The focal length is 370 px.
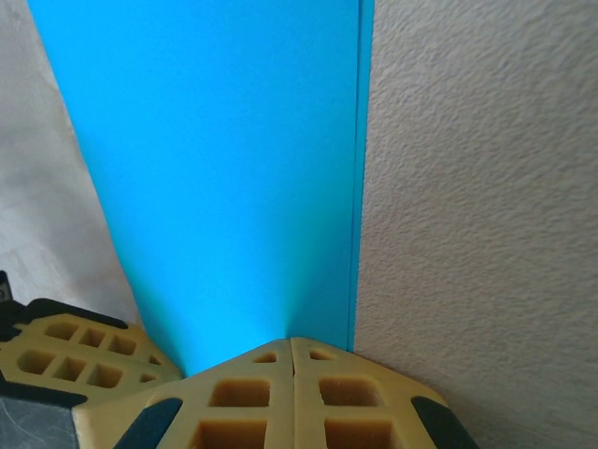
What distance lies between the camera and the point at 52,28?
3.83 inches

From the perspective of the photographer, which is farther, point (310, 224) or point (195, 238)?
point (195, 238)

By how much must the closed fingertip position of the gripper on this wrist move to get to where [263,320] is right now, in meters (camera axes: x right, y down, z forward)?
(-0.009, -0.009, 0.001)

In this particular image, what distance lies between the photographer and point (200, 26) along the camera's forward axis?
66 millimetres

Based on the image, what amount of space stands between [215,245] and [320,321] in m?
0.033

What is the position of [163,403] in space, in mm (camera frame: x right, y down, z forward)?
(-23, 31, 62)

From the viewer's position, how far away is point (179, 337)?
0.135 m

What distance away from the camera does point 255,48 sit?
6.1cm

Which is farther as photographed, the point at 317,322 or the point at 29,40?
the point at 29,40

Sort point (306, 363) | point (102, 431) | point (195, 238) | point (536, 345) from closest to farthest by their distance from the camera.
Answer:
point (536, 345), point (306, 363), point (195, 238), point (102, 431)

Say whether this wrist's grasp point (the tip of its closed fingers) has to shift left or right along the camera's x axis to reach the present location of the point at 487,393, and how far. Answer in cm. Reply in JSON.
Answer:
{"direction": "right", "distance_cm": 3.2}

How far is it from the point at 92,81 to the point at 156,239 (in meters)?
0.047

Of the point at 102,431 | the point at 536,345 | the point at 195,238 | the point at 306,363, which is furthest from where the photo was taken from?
the point at 102,431

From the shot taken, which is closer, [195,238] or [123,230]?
[195,238]

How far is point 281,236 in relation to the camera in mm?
76

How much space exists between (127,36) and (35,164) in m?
0.112

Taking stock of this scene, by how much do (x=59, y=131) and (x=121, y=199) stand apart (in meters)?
0.041

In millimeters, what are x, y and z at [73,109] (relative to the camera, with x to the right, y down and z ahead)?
(-67, -34, 109)

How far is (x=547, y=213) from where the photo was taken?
0.046 metres

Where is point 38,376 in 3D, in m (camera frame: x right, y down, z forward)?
(-0.086, 0.051, 0.121)

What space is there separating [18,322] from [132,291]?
4.3 cm

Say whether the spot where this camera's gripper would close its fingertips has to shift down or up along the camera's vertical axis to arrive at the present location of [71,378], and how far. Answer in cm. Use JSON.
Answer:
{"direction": "down", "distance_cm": 2.4}

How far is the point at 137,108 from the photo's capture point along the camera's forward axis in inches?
3.52

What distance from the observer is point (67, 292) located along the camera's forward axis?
22.2cm

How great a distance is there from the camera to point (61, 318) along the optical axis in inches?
5.90

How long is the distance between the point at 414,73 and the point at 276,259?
0.047 meters

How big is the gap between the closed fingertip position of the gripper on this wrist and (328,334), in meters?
0.016
